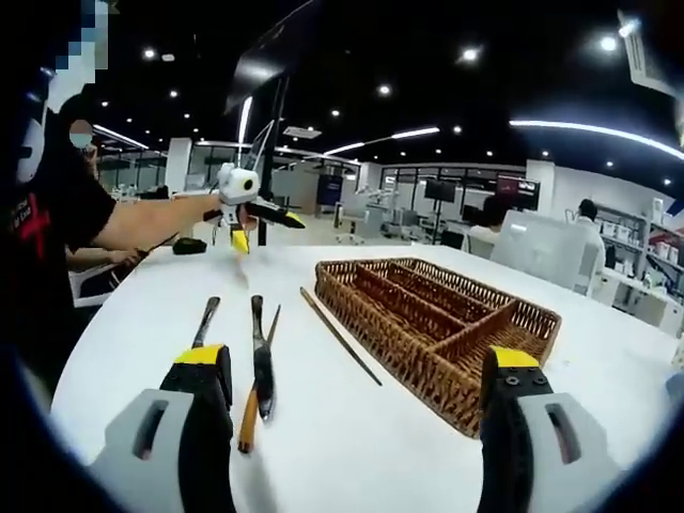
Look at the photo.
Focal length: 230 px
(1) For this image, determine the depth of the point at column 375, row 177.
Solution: 5.774m from the camera.
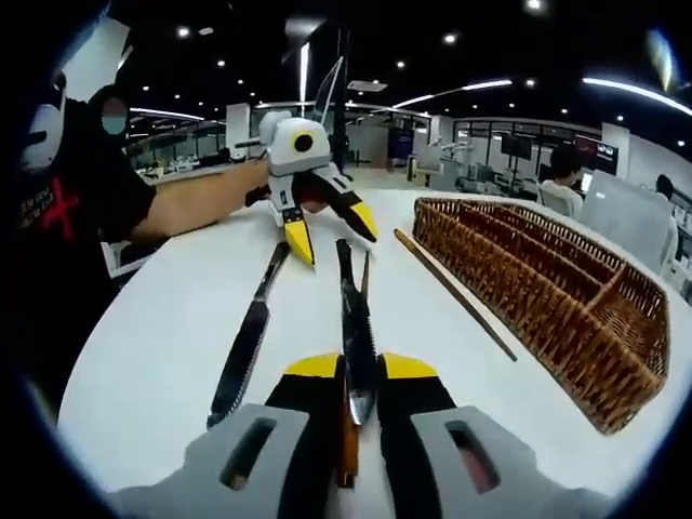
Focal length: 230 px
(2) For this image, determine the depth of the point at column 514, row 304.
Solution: 0.145m from the camera.
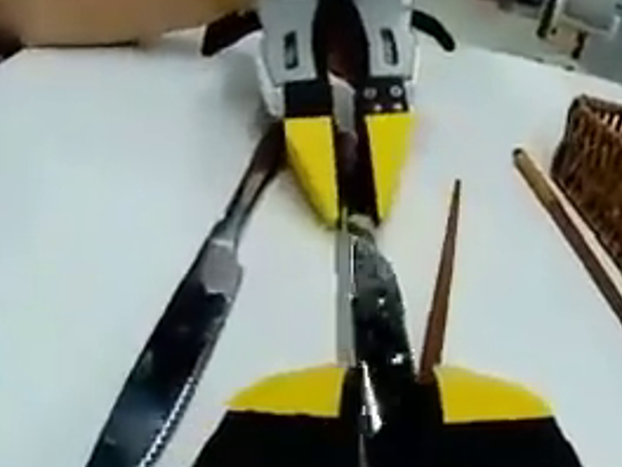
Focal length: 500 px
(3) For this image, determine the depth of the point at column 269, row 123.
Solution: 0.304m from the camera.
